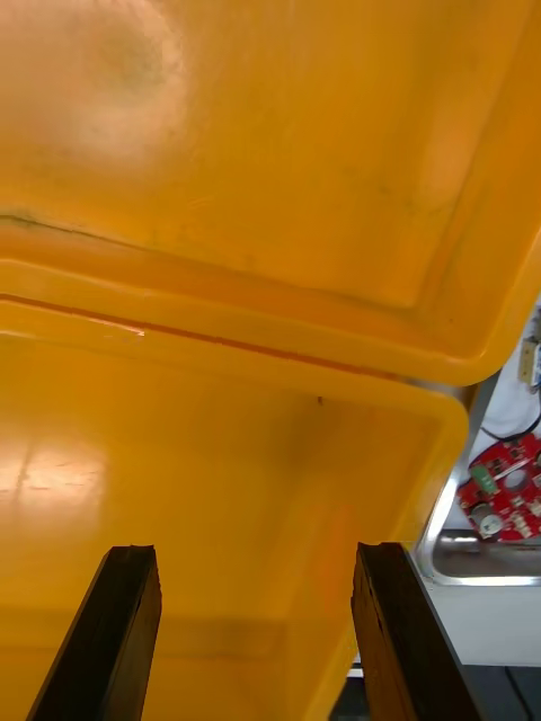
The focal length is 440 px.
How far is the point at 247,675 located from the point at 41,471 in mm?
240

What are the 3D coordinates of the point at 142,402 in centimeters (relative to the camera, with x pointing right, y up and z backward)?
(-7.1, -3.2, -26.8)

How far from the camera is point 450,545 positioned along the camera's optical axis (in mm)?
343

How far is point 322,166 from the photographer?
23.6 cm

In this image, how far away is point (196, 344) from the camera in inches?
7.57

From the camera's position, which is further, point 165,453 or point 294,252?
point 165,453

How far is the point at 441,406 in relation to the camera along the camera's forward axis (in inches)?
8.83

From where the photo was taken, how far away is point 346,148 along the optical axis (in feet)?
0.77

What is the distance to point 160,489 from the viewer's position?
0.958ft

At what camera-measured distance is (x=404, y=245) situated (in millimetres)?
258

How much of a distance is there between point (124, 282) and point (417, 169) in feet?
0.56

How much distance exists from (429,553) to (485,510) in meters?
0.05

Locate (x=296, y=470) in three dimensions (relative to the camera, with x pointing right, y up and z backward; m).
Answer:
(0.026, -0.083, -0.304)

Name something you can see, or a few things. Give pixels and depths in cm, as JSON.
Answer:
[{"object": "yellow bins", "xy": [271, 203], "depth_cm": 23.9}]

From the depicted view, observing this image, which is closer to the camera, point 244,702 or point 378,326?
point 378,326

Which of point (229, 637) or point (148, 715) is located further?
point (229, 637)

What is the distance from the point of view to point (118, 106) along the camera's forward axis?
21.2 cm

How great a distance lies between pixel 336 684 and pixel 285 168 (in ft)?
1.07
